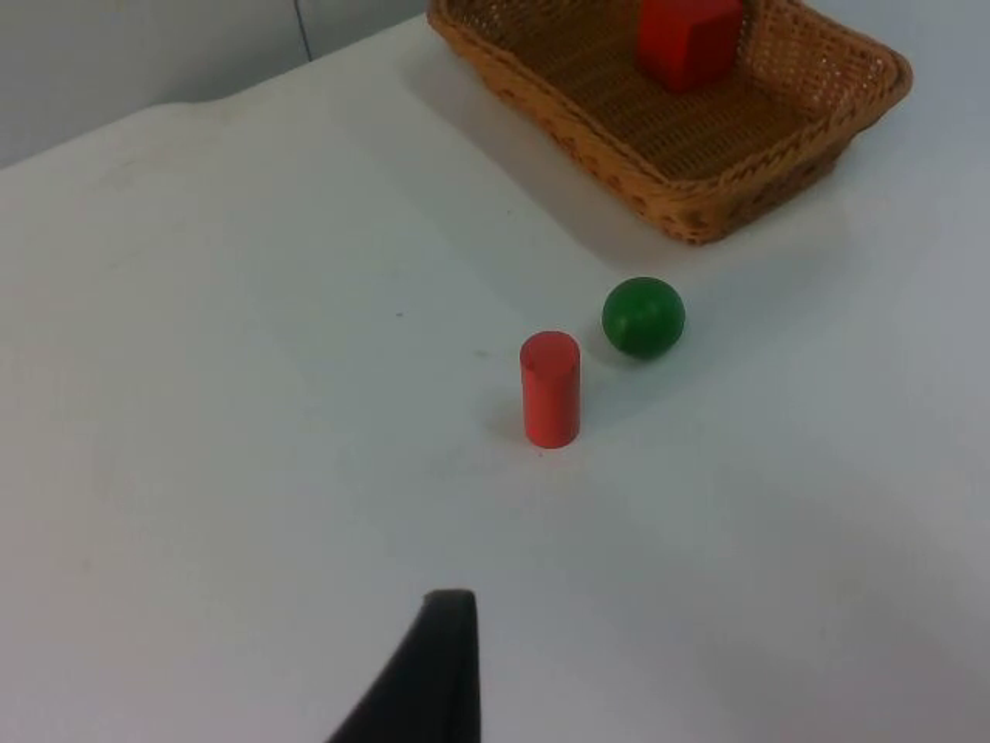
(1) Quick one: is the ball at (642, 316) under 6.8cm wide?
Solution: Yes
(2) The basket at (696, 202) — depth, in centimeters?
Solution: 52.1cm
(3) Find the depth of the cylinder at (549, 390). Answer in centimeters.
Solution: 46.1cm
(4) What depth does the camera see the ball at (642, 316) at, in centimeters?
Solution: 50.6cm
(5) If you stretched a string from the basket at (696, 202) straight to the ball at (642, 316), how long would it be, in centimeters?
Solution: 7.3cm
